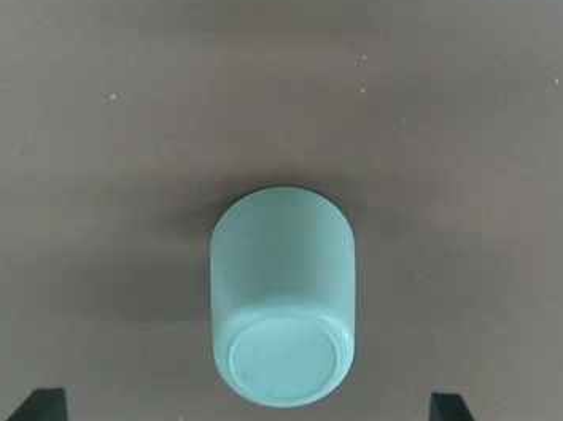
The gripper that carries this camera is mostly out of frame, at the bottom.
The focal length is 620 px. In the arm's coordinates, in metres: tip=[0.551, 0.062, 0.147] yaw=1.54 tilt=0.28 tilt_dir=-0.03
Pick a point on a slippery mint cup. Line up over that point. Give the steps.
Slippery mint cup: pixel (282, 294)
Spot straight below the gripper: (269, 193)
Offset right in the image ≈ 0.007 m
Offset up in the image ≈ -0.013 m
Image right, in the arm's axes = (cos(yaw), sin(yaw)) = (cos(1.54), sin(1.54)) = (0.031, 1.000)
Image up, in the arm's axes = (-sin(yaw), cos(yaw)) = (-1.000, 0.031)
Move = offset right × image right + offset up × image up = 0.007 × (0.031, 1.000) + (-0.013) × (-1.000, 0.031) = (0.013, 0.007) m
New position = tip + move = (0.551, 0.062) + (0.013, 0.007) = (0.564, 0.069) m
Length of the move = √(0.013² + 0.007²) = 0.015 m
Lined up to begin with (within 0.02 m)? 0.015 < 0.02, so yes
